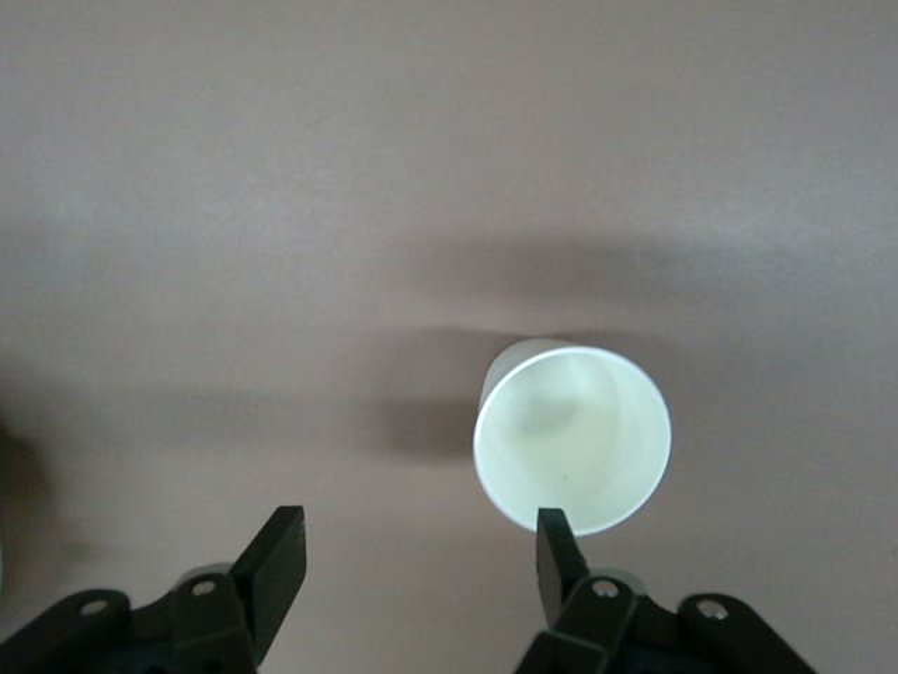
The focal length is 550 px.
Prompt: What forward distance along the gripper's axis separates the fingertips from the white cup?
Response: Approx. 12.2 cm.

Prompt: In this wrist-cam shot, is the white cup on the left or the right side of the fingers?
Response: Right.

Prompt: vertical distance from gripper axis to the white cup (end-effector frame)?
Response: Up: 0.5 cm.

